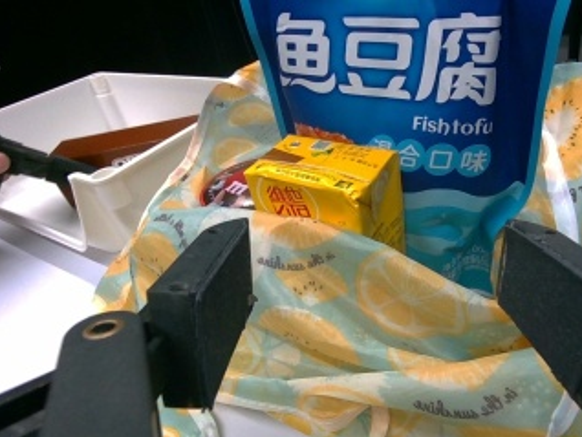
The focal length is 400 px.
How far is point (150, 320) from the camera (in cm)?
7.0
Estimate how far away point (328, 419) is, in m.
0.163
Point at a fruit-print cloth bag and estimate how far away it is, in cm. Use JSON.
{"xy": [381, 353], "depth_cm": 15.2}
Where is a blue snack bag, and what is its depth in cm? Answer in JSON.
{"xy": [412, 77], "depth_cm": 18.0}
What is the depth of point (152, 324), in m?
0.069
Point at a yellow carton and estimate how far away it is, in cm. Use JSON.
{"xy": [323, 180], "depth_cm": 17.0}
